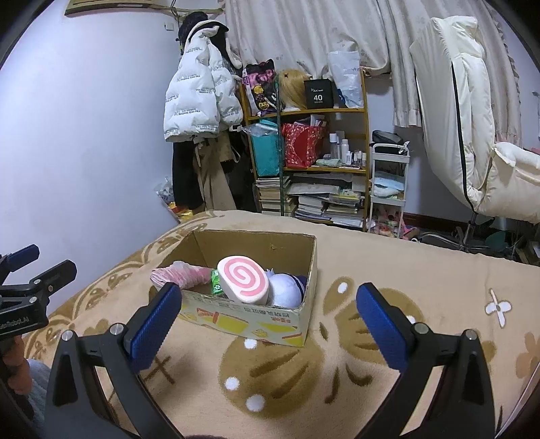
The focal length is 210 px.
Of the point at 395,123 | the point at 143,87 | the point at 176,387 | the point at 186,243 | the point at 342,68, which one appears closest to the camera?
the point at 176,387

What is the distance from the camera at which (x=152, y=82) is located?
103.3cm

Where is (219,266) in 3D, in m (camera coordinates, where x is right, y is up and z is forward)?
(-0.066, -0.057, 0.271)

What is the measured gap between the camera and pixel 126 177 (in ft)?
3.534

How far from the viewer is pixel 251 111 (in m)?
1.093

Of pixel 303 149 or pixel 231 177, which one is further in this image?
pixel 231 177

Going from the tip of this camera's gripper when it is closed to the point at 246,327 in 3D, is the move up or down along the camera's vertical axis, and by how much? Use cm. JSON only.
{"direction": "down", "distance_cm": 11.2}

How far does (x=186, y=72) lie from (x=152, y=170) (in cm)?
69.0

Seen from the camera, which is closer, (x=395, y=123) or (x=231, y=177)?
(x=395, y=123)

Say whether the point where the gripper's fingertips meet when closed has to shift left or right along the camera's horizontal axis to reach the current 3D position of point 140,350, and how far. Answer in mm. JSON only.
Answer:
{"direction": "left", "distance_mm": 51}

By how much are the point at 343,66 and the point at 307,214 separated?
2.903ft

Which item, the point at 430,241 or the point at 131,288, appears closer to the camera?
the point at 131,288

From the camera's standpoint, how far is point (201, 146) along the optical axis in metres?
1.141

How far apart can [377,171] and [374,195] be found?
7.84 inches

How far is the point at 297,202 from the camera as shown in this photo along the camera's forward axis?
51.95 inches

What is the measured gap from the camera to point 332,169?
3.470 ft

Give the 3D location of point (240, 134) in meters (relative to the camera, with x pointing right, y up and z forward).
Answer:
(-0.197, 0.609, 1.314)

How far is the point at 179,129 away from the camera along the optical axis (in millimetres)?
872

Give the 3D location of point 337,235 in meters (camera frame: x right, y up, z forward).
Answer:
(0.180, -0.029, 0.527)

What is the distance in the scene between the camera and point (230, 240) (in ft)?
1.260

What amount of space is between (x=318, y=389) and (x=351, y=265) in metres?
0.271

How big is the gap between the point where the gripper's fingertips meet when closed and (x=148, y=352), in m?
0.085

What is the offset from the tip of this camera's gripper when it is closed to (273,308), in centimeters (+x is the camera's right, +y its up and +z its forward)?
(0.4, -6.0, 9.6)

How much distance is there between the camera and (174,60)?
3.629ft

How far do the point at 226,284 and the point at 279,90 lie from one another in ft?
3.637

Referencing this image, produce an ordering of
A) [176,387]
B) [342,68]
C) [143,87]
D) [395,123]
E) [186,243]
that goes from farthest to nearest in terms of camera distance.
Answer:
[143,87], [395,123], [342,68], [186,243], [176,387]

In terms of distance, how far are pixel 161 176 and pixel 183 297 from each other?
1260mm
